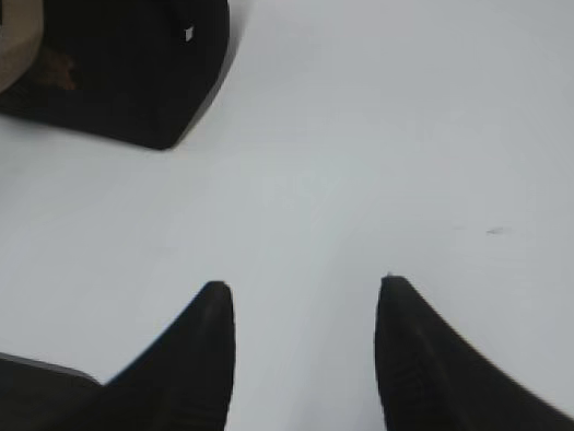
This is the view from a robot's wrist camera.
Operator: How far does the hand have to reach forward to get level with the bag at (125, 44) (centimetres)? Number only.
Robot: 25.0
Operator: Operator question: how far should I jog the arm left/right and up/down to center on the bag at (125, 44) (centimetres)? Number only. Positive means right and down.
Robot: -10.8, -2.8
